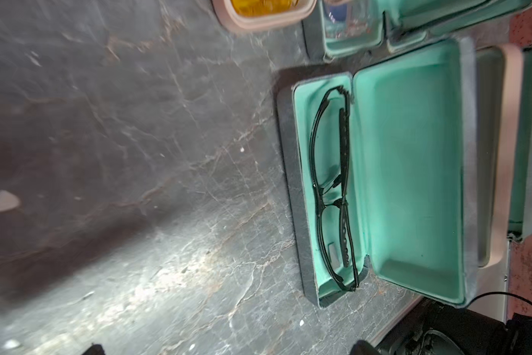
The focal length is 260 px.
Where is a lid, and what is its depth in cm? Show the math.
Location: (500, 59)
Opposite edges: (499, 45), (500, 259)
Size in the image = √((500 − 499)² + (259 − 45)²) = 214 px
Actual size ≈ 15.4 cm
Depth = focal length × actual size / size in the image = 260 × 15.4 / 214 = 18.7 cm
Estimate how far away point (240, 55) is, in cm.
16.2
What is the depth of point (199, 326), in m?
0.172
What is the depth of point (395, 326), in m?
0.305
